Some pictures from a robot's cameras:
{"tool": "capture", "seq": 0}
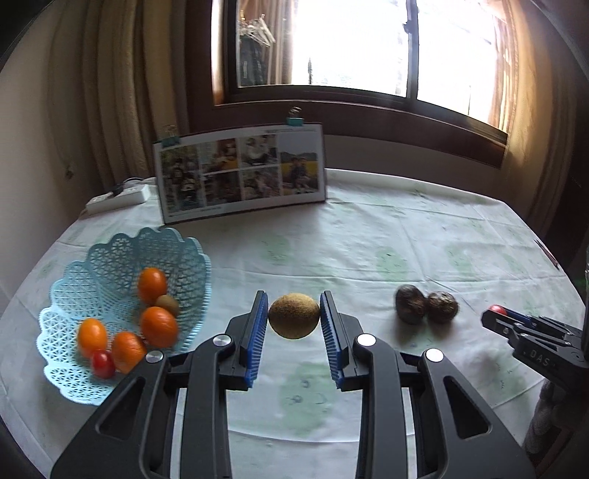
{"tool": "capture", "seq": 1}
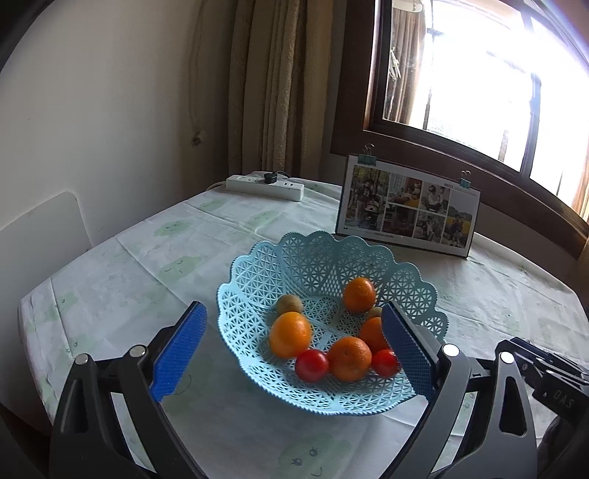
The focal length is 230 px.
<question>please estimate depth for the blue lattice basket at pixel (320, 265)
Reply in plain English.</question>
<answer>The z-distance from the camera to the blue lattice basket at pixel (320, 265) is 280 millimetres.</answer>
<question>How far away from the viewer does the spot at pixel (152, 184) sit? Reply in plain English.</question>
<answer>The spot at pixel (152, 184) sits 627 millimetres from the camera.</answer>
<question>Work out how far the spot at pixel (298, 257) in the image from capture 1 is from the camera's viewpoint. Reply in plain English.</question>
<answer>The photo places the spot at pixel (298, 257) in the image from capture 1 at a depth of 275 millimetres.</answer>
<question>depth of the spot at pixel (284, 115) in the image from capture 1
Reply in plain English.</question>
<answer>Measured from the camera, the spot at pixel (284, 115) in the image from capture 1 is 673 millimetres away.</answer>
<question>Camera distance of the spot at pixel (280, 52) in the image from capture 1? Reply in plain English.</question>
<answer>In camera coordinates, the spot at pixel (280, 52) in the image from capture 1 has a depth of 559 millimetres.</answer>
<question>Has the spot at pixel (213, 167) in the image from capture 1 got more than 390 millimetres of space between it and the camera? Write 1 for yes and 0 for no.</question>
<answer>1</answer>
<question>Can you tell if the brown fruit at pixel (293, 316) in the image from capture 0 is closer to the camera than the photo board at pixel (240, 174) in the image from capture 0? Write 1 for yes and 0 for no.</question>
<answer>1</answer>
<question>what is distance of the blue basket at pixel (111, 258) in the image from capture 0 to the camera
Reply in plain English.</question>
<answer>The blue basket at pixel (111, 258) in the image from capture 0 appears at a camera distance of 220 millimetres.</answer>
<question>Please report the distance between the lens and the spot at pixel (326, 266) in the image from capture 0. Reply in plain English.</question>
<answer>The photo places the spot at pixel (326, 266) in the image from capture 0 at a depth of 270 millimetres.</answer>
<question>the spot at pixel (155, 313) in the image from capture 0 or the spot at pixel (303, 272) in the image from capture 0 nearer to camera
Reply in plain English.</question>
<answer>Comparing the spot at pixel (155, 313) in the image from capture 0 and the spot at pixel (303, 272) in the image from capture 0, the smaller distance from the camera belongs to the spot at pixel (155, 313) in the image from capture 0.</answer>
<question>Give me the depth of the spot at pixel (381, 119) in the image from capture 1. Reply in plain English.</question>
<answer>The photo places the spot at pixel (381, 119) in the image from capture 1 at a depth of 781 millimetres.</answer>
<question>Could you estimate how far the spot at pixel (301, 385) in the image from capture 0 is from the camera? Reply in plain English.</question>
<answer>In camera coordinates, the spot at pixel (301, 385) in the image from capture 0 has a depth of 157 millimetres.</answer>
